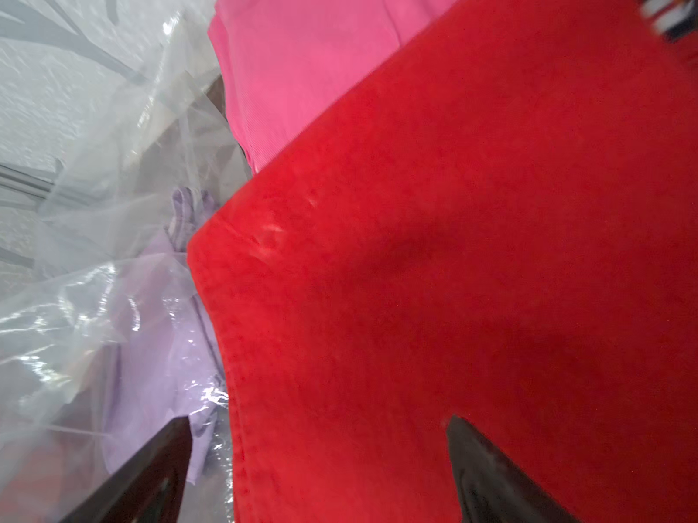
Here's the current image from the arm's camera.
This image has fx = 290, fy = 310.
The surface at (264, 283) sits 0.158 m from the camera.
The camera sees the surface at (356, 181) at a depth of 0.140 m.
The camera depth at the surface at (636, 188) is 0.103 m.
The vector from the surface at (636, 188) to the surface at (264, 283) has a length of 0.151 m.
The surface at (250, 355) sits deeper in the scene than the surface at (638, 243), by 0.052 m.
The z-distance from the camera to the surface at (385, 433) is 0.121 m.
